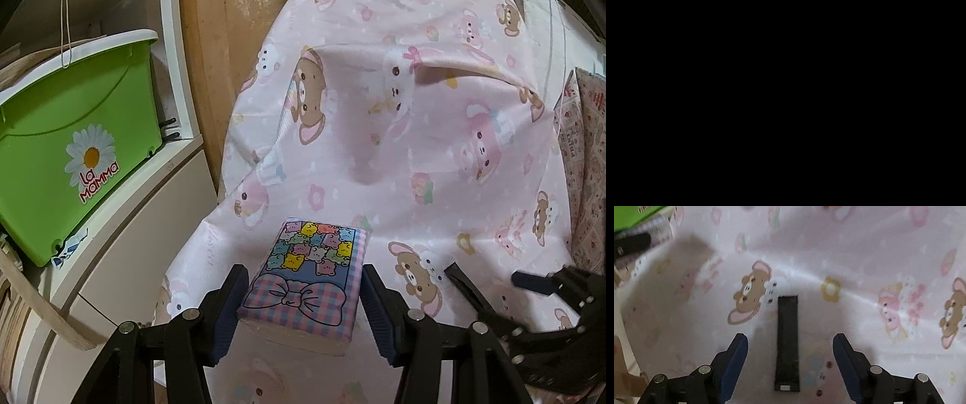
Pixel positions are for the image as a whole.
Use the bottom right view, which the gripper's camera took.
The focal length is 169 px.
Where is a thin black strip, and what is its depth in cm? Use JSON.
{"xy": [788, 340], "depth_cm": 15.6}
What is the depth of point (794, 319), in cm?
17.1
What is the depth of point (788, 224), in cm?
17.2
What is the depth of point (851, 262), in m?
0.168
